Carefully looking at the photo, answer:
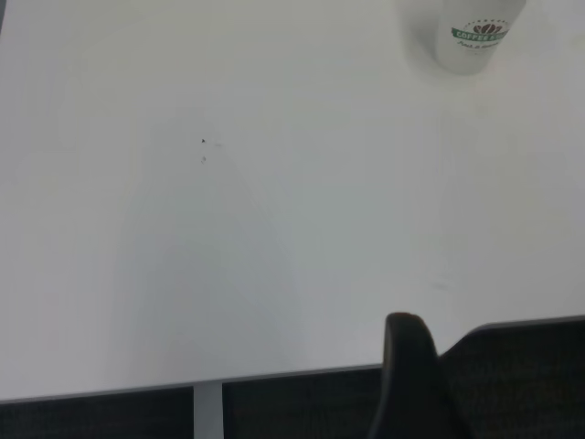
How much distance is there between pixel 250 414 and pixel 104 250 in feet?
2.725

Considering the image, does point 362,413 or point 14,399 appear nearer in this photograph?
point 14,399

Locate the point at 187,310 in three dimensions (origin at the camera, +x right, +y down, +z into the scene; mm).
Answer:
(-96, 73, 484)

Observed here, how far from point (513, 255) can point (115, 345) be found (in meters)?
0.357

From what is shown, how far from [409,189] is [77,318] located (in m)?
0.322

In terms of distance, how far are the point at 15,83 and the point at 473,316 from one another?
51.2cm

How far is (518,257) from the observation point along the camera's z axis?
51.0 cm

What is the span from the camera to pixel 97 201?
20.90 inches

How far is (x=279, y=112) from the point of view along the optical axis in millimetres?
579

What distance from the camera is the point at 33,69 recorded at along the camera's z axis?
60.0 centimetres

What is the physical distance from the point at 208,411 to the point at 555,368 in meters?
0.788

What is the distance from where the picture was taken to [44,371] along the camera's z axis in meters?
0.461

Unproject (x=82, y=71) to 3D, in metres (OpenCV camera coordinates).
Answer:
(-0.229, -0.164, 0.600)

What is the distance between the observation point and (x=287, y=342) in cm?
47.3

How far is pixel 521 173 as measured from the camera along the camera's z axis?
54.9 centimetres

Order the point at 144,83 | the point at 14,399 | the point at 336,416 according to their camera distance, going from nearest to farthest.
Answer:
the point at 14,399
the point at 144,83
the point at 336,416

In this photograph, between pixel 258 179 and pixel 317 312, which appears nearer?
pixel 317 312

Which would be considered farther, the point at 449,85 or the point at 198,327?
the point at 449,85

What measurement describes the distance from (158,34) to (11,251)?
0.282 meters

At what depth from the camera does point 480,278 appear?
50.0cm

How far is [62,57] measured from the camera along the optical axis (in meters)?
0.609

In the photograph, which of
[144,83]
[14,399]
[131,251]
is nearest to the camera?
[14,399]

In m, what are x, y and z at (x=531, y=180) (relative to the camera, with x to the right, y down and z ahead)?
(0.225, -0.044, 0.545)
